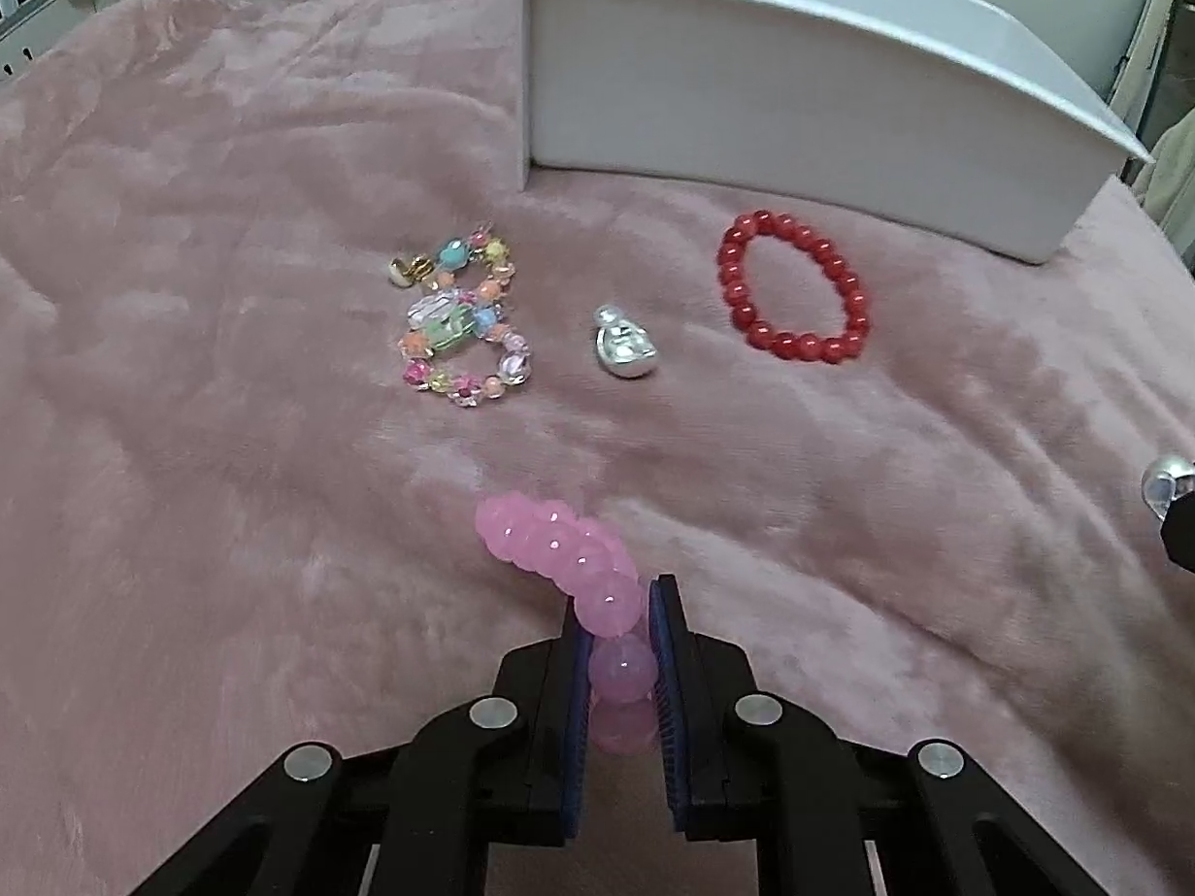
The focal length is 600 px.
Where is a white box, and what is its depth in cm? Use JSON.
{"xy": [710, 49], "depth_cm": 18.2}
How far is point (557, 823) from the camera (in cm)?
6.5
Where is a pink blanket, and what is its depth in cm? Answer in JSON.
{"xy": [149, 514], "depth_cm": 15.5}
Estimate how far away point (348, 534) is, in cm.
16.3
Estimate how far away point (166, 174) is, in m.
0.236
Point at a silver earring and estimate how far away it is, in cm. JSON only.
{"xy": [623, 348], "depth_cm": 19.9}
